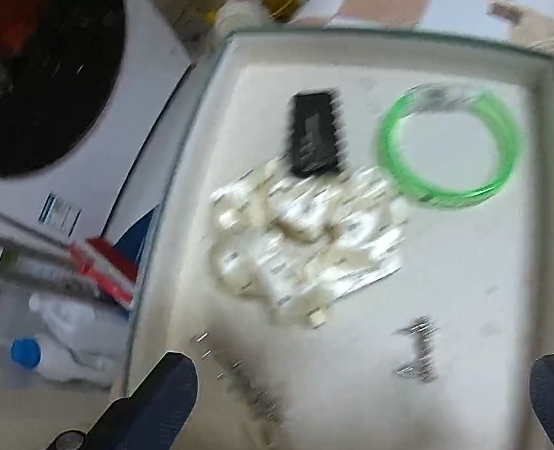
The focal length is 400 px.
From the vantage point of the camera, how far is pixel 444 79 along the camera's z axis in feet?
0.753

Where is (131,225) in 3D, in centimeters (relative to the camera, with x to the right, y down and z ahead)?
(-36.5, 0.0, 95.8)

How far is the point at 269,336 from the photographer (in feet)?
0.680

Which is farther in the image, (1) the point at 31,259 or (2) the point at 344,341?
(1) the point at 31,259

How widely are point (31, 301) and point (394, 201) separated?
2.603ft

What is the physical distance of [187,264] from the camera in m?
0.235

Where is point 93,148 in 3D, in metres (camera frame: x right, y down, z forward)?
(-0.427, -0.172, 0.848)

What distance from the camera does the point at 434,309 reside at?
18.7 centimetres

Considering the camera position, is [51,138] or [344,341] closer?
[344,341]

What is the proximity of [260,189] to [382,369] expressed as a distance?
10.6 cm

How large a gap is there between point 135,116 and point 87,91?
0.183 metres

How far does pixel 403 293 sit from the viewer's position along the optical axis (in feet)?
0.636

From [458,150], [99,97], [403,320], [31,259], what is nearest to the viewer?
[403,320]

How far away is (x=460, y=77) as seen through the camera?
226 mm

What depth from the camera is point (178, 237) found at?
230mm

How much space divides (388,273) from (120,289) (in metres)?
0.625

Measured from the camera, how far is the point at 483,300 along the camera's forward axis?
0.181 m

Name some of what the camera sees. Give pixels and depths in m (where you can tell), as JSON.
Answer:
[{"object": "silver clip", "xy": [424, 351], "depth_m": 0.181}, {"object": "green bangle", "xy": [450, 147]}, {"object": "washing machine", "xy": [11, 50]}, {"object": "black comb clip", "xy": [316, 135], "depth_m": 0.219}, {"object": "silver hair comb", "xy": [244, 382], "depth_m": 0.201}]
